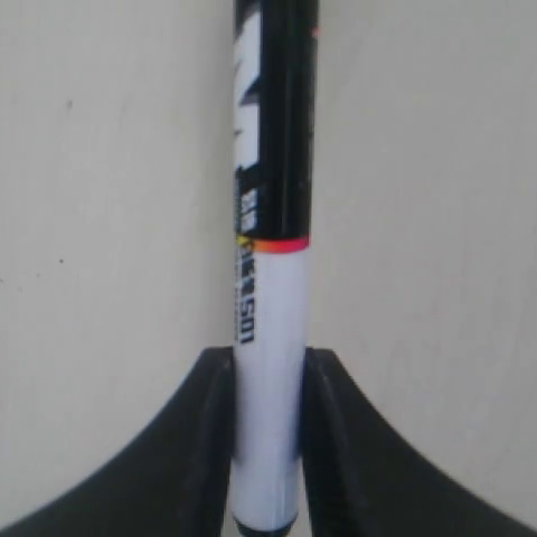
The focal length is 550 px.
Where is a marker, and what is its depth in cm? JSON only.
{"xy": [275, 30], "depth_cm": 8.8}
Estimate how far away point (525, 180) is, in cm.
11.2
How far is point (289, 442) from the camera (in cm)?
10.7
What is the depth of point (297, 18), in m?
0.088
